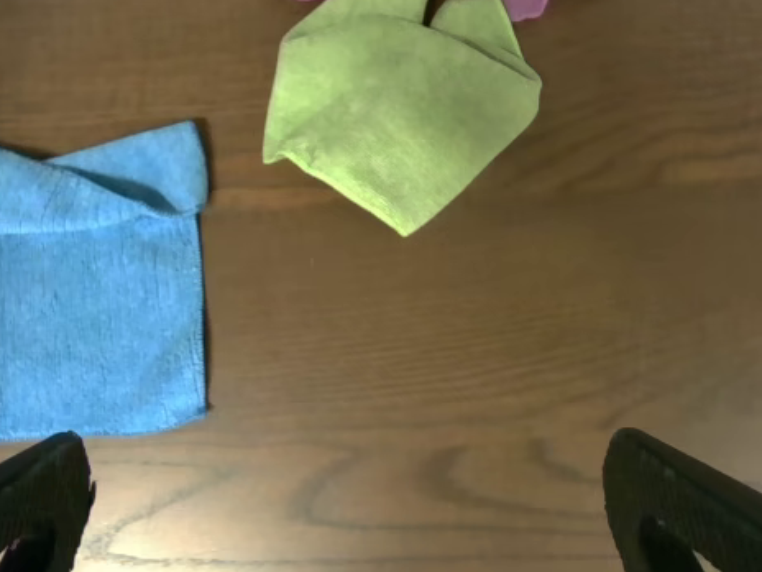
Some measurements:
Question: How much reach is still needed along the approach axis to get level with the cloth at (12, 299)? [mm] No need to be exact.
Answer: 265

Question: left or right to line up w/ the cloth at (12, 299)?
Answer: left

